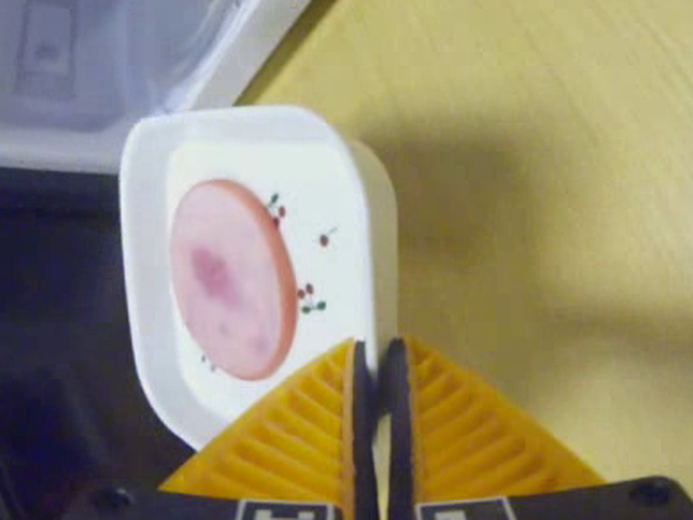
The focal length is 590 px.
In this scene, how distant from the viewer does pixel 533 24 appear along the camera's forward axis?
0.179 m

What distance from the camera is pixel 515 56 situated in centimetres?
18.9

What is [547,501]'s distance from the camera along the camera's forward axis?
0.078m

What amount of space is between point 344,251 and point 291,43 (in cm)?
21.7

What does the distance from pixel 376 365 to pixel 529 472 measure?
0.183 feet

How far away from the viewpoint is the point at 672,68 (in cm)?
14.1

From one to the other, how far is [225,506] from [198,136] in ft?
0.568

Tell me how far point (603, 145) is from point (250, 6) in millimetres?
227

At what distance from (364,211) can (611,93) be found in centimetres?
9.3

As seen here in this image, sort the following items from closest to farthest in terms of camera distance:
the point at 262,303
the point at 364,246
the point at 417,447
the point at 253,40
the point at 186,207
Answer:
the point at 417,447, the point at 364,246, the point at 262,303, the point at 186,207, the point at 253,40

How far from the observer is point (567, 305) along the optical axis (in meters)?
0.189

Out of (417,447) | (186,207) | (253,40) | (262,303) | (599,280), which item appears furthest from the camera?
(253,40)

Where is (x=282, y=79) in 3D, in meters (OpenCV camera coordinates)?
(-0.041, -0.126, 0.337)

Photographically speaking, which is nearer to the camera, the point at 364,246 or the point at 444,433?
the point at 444,433

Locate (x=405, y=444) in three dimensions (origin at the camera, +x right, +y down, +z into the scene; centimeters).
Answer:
(1.1, 4.2, 10.7)

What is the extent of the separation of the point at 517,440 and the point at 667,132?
11.1cm

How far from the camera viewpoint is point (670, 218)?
0.499 feet

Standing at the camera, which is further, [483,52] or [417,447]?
[483,52]

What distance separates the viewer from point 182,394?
0.848 feet

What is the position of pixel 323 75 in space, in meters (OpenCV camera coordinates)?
(-0.013, -0.114, 0.299)

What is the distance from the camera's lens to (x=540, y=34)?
0.582 ft

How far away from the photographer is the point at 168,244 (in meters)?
0.247

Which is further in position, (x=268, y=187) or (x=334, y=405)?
(x=268, y=187)
